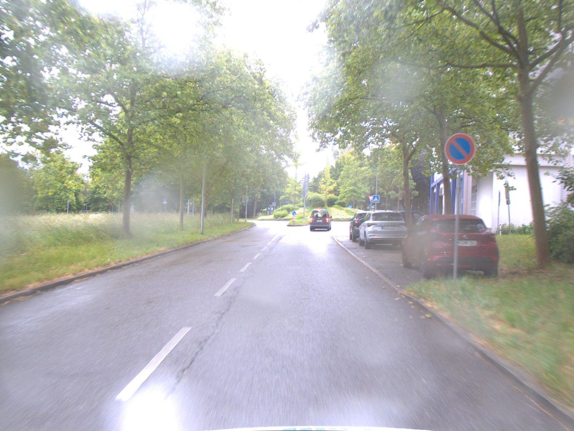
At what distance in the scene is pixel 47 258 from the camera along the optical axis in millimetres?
15130

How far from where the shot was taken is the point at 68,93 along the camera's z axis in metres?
21.2

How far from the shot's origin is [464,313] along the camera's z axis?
7.70 meters

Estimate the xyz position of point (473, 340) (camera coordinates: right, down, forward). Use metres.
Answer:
(2.18, 1.40, 6.77)

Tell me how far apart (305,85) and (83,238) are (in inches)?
478

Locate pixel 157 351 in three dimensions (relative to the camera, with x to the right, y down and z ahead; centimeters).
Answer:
(-143, 142, 644)

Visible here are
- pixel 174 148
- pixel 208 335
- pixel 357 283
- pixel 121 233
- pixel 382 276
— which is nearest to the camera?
pixel 208 335

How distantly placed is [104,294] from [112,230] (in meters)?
15.6

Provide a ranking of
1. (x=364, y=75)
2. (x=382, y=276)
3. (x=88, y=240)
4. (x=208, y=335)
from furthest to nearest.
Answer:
(x=88, y=240) → (x=364, y=75) → (x=382, y=276) → (x=208, y=335)

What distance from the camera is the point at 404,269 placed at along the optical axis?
14896mm

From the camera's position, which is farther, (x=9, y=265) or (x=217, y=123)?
(x=217, y=123)

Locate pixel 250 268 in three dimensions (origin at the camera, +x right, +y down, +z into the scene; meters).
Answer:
(-1.02, 1.40, 16.12)

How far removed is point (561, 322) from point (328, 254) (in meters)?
14.5

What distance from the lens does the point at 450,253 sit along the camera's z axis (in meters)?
13.0

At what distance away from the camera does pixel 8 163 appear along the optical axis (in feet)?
59.3

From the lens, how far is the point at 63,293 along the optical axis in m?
11.1

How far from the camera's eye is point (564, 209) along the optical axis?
17533 mm

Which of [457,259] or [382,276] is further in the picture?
[382,276]

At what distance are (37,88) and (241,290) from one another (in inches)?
322

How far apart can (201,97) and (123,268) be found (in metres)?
11.0

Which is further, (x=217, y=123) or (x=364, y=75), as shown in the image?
(x=217, y=123)

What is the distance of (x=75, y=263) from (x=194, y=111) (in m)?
14.2

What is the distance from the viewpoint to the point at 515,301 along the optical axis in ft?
28.4
